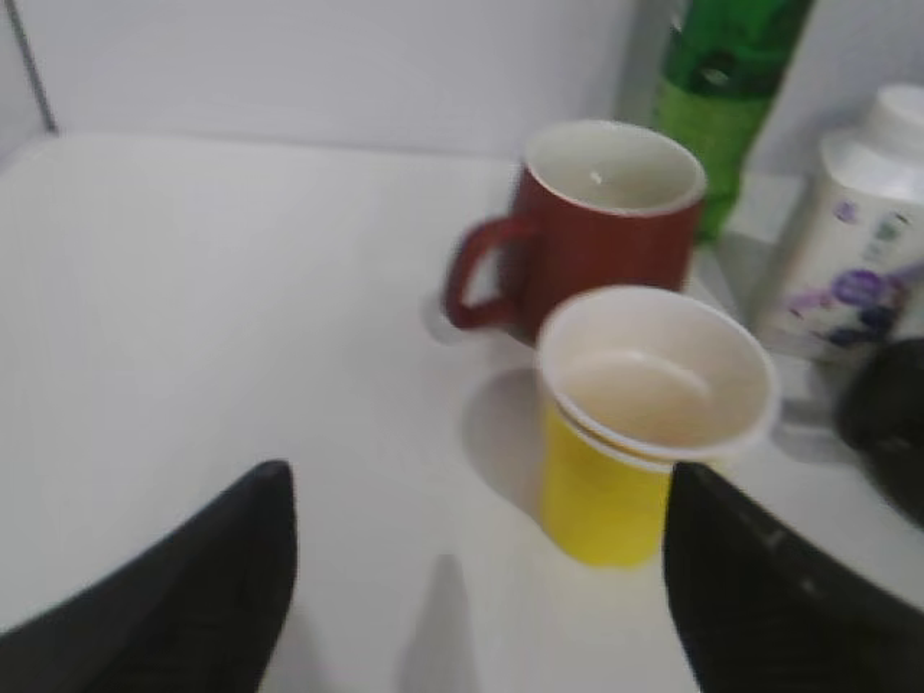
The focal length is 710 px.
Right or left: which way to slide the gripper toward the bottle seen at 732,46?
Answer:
right
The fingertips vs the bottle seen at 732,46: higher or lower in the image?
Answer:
lower
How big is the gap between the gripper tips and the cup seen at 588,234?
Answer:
0.192 meters
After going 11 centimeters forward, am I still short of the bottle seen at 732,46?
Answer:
yes
